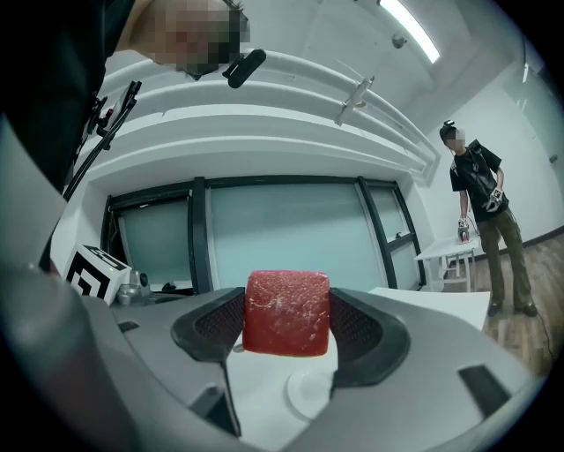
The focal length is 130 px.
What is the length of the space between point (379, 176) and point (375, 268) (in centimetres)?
117.7

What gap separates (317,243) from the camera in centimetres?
112.1

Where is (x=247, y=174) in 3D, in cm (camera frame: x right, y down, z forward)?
(-29.8, -41.1, 101.6)

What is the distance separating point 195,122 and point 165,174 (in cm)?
41.5

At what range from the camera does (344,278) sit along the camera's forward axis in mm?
1105

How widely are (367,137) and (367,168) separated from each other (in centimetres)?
33.0

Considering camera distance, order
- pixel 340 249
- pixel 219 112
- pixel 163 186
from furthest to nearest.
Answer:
pixel 340 249, pixel 163 186, pixel 219 112

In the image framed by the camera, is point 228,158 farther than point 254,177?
No

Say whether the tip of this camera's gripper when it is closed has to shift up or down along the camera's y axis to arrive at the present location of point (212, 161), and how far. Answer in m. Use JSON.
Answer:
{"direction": "up", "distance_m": 0.481}

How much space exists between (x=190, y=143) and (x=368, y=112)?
1.491m

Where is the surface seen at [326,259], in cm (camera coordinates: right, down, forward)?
(36.5, 29.2, 110.4)

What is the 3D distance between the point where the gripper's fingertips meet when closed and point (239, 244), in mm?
888

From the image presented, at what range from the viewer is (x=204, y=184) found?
0.893m

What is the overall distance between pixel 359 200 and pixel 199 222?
1597 millimetres

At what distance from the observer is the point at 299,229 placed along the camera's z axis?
110.4 cm

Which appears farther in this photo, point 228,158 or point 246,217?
point 246,217

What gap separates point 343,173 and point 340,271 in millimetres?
994

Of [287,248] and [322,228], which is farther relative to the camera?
[322,228]

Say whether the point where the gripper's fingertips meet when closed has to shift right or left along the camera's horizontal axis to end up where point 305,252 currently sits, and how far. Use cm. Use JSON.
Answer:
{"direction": "right", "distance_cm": 17.9}

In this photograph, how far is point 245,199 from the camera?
1.040 meters

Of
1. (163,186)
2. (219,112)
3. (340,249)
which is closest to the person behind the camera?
(219,112)

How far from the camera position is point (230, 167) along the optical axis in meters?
0.889

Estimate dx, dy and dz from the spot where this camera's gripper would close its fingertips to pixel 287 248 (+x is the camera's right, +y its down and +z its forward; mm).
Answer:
(35, 128, 923)

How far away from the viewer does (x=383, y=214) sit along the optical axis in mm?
1530

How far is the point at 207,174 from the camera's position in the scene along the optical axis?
2.902ft

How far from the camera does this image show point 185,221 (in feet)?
2.830

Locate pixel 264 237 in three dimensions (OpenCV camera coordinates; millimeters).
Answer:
(-147, 89, 1002)
